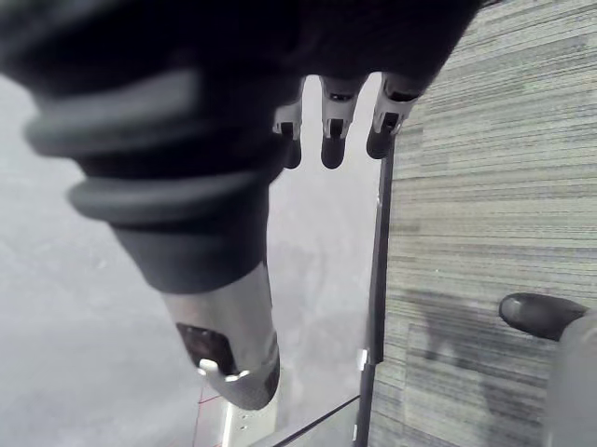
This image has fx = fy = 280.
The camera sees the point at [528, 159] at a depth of 514 millimeters.
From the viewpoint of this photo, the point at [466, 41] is 608 millimeters away.
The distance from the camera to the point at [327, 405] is 485 millimeters.
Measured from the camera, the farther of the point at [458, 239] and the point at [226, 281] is the point at [458, 239].
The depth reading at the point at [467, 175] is 572 millimeters.
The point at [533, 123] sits 517 millimeters from the camera.
